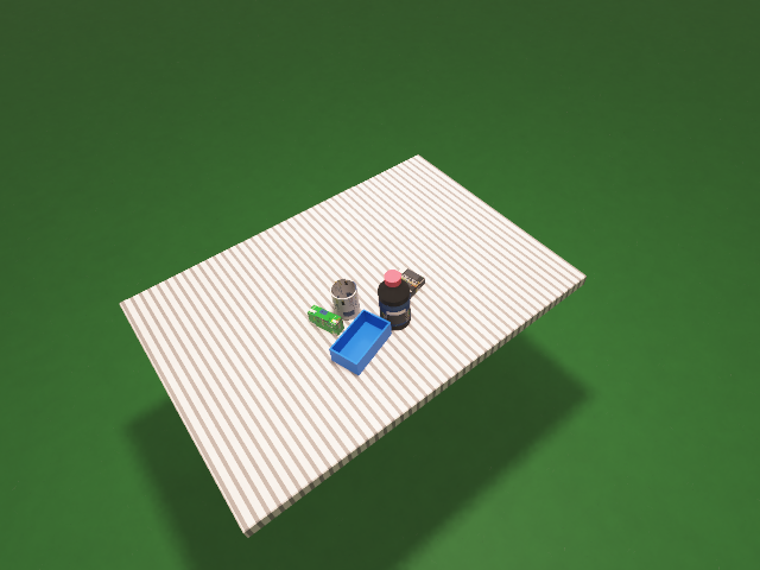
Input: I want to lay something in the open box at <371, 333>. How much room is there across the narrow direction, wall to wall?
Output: 5.4 centimetres
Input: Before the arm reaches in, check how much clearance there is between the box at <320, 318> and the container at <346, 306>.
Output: 1.4 centimetres
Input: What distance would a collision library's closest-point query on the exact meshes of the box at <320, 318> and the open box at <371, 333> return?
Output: 2.2 centimetres
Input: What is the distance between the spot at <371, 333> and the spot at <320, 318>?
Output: 9.8 centimetres
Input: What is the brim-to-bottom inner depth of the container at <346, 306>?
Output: 6.0 centimetres
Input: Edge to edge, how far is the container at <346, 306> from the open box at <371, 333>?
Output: 1.9 centimetres
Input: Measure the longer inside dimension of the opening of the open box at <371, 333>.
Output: 9.7 centimetres
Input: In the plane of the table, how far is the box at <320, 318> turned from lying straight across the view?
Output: 32°
